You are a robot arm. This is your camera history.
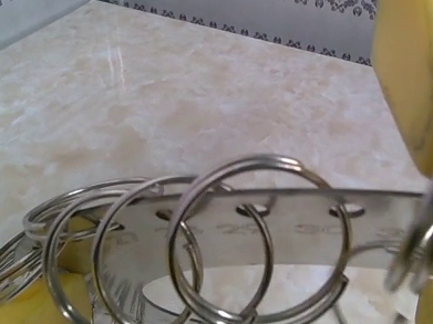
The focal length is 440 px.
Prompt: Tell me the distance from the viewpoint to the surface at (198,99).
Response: About 52.5cm

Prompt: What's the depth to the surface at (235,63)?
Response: About 59.2cm

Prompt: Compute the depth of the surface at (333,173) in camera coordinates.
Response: About 43.3cm

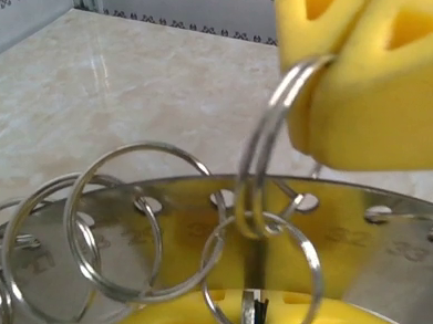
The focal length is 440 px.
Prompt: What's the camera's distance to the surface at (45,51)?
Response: About 63.6cm

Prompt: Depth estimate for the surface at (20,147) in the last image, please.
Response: About 47.5cm

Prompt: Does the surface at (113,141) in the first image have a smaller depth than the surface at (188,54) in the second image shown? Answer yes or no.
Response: Yes

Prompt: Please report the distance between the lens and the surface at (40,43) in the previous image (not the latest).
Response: About 61.6cm

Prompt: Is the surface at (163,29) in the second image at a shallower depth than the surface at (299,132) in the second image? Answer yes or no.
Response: No

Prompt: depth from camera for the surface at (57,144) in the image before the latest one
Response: About 45.6cm

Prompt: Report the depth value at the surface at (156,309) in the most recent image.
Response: About 7.7cm

